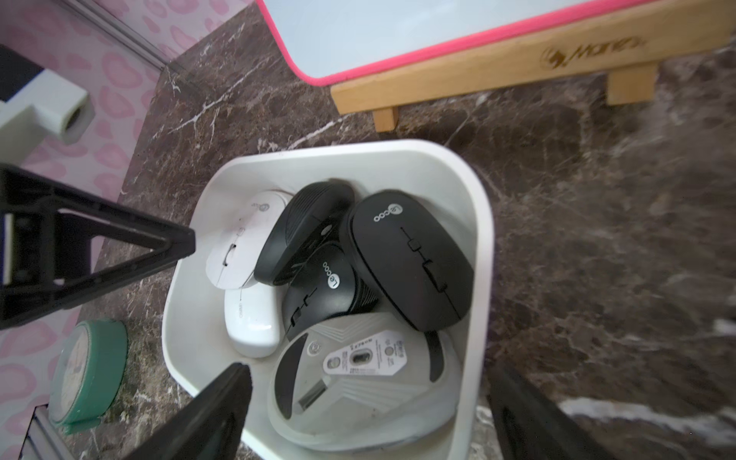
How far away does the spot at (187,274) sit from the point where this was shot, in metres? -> 0.222
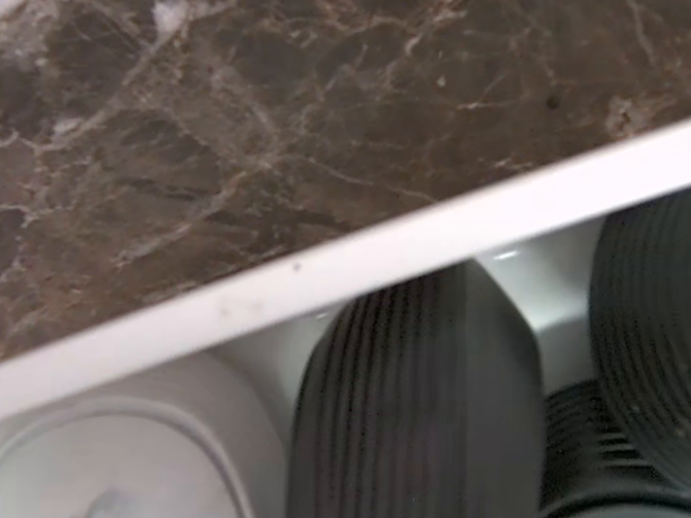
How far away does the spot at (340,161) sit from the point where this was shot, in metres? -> 0.136
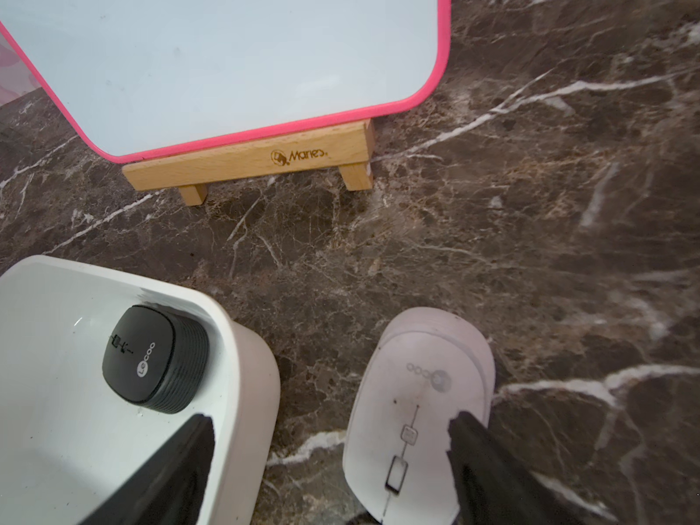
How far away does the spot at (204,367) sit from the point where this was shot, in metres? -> 0.197
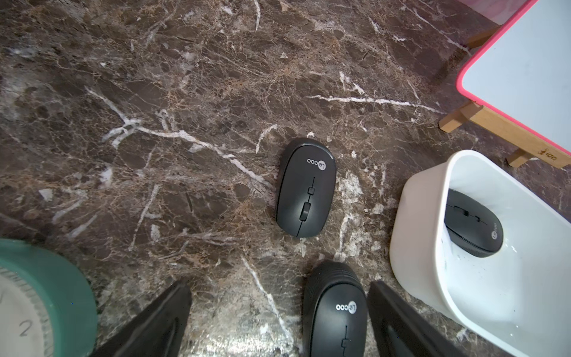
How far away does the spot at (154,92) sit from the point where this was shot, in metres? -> 0.195
